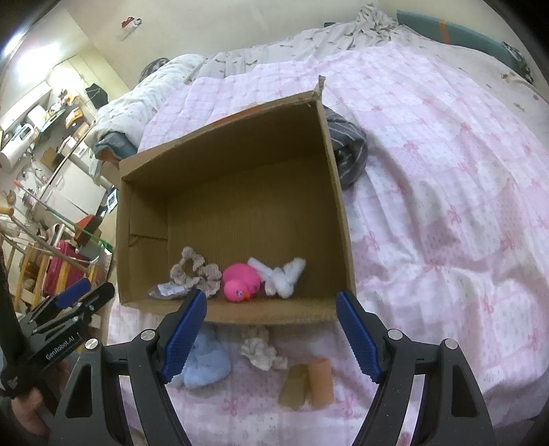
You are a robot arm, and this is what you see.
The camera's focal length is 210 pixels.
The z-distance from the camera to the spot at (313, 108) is 16 centimetres.
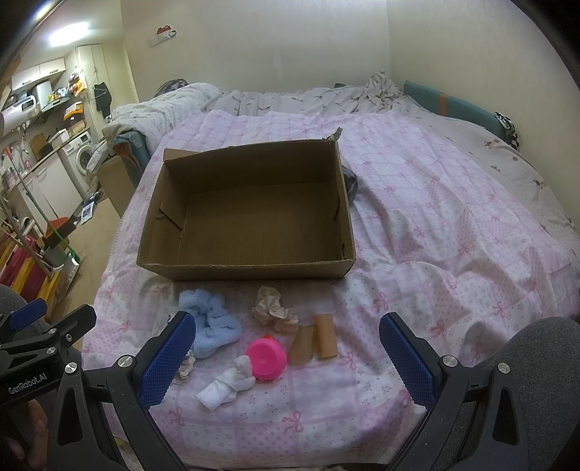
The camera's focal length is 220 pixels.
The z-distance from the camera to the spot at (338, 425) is 17 centimetres.
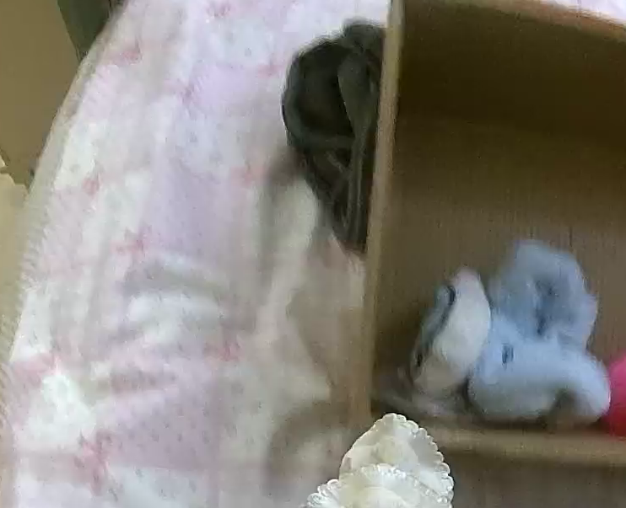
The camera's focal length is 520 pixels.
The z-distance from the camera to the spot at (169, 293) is 29 centimetres.
